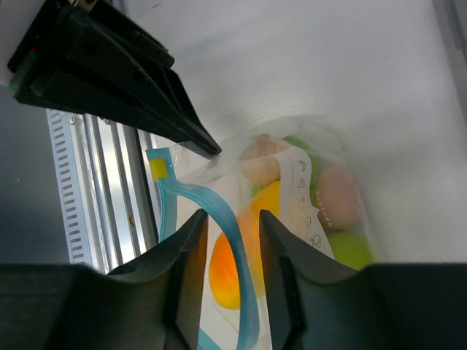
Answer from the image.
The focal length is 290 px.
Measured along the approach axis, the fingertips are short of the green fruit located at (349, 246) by 4.1 cm.
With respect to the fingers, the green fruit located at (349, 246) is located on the right.
